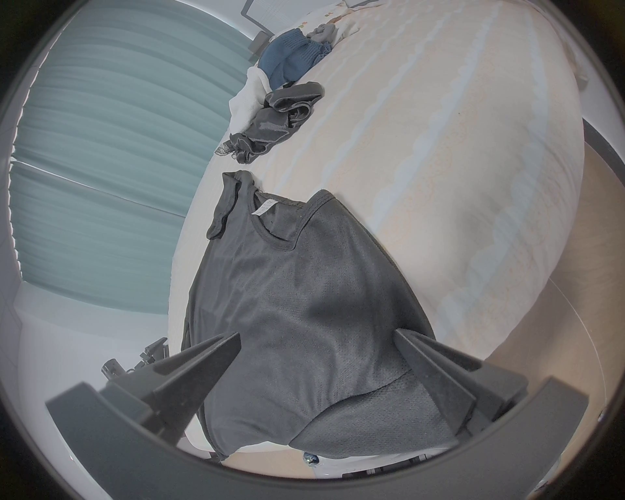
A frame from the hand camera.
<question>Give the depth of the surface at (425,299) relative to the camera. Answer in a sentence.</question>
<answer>The surface at (425,299) has a depth from the camera of 8.4 cm.</answer>
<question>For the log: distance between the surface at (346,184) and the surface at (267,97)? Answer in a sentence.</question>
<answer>Taking depth into account, the surface at (346,184) and the surface at (267,97) are 26.8 cm apart.</answer>
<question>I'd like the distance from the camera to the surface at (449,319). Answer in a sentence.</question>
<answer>The camera sees the surface at (449,319) at a depth of 7.3 cm.</answer>
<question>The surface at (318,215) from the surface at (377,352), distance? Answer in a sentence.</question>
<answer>The direct distance between the surface at (318,215) and the surface at (377,352) works out to 11.0 cm.</answer>
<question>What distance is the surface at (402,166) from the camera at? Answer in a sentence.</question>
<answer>The camera is separated from the surface at (402,166) by 11.0 cm.</answer>
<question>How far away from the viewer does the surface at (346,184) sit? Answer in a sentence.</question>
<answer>The surface at (346,184) is at a depth of 14.4 cm.</answer>
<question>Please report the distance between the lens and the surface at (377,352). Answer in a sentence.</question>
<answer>The range from the camera to the surface at (377,352) is 9.0 cm.</answer>
